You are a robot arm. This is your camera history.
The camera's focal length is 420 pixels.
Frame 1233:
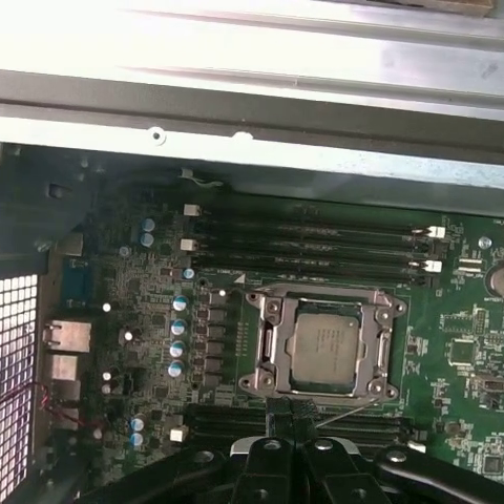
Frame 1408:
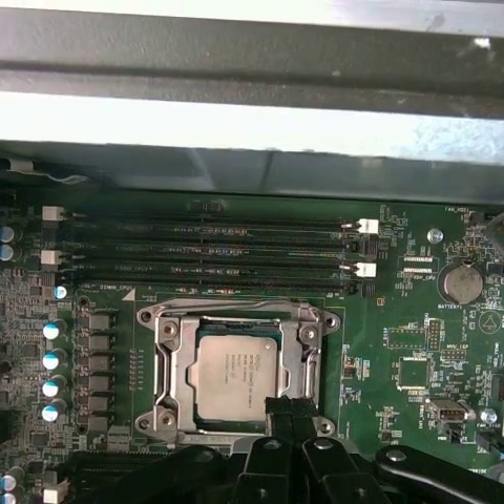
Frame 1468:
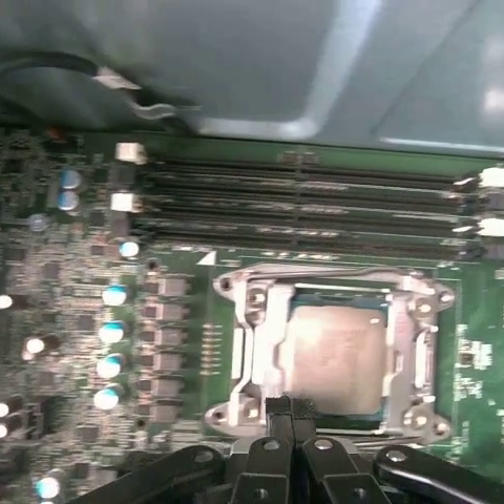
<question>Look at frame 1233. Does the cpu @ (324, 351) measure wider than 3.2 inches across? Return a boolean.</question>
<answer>false</answer>
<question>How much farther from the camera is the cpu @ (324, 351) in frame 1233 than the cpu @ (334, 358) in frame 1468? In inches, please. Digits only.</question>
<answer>3.6</answer>
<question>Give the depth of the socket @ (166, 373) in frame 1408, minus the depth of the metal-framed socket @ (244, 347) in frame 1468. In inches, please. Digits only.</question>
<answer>1.4</answer>
